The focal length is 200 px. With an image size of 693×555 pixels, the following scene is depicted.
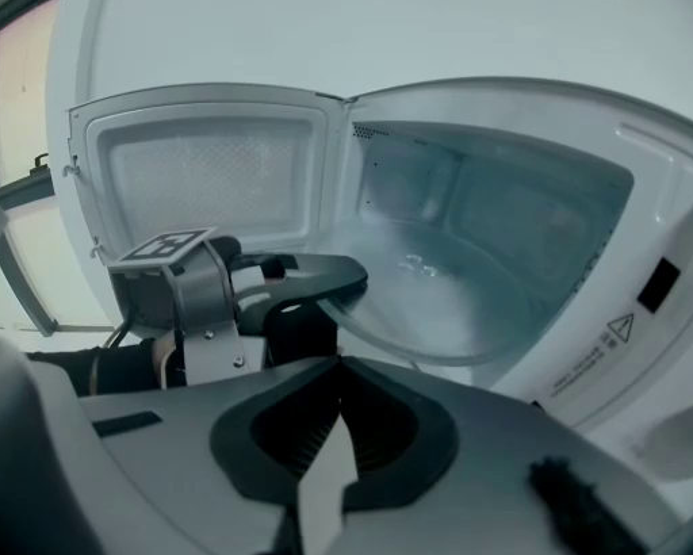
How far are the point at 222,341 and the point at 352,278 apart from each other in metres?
0.10

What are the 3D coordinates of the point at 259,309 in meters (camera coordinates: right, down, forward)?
(-0.052, 0.020, 0.116)

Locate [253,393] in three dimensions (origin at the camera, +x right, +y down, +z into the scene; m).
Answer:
(-0.034, 0.043, 0.068)

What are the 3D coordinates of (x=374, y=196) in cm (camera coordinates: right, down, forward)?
(4.8, -13.6, 32.8)

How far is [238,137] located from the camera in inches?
7.37

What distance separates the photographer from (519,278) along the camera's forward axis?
30.3 cm

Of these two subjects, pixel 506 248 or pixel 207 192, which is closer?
pixel 207 192

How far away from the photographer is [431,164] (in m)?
0.33

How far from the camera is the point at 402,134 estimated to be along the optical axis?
24.5 cm

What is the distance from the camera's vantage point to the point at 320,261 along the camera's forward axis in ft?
0.51

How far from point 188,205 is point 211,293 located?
197 millimetres

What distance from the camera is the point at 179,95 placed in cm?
12.3

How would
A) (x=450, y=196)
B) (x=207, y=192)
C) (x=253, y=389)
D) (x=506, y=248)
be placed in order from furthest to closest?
(x=450, y=196) > (x=506, y=248) > (x=207, y=192) > (x=253, y=389)

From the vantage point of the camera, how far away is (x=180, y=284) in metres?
0.09

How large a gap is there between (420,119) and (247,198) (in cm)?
22.0

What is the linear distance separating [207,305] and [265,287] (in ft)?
0.12

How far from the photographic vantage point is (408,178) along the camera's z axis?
13.08 inches

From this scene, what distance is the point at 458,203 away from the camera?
14.94 inches

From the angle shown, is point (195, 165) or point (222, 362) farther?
point (195, 165)

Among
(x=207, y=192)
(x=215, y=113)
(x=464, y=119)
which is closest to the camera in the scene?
(x=464, y=119)

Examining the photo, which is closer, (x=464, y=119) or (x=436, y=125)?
(x=464, y=119)

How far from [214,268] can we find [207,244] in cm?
2.8

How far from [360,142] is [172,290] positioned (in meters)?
0.27
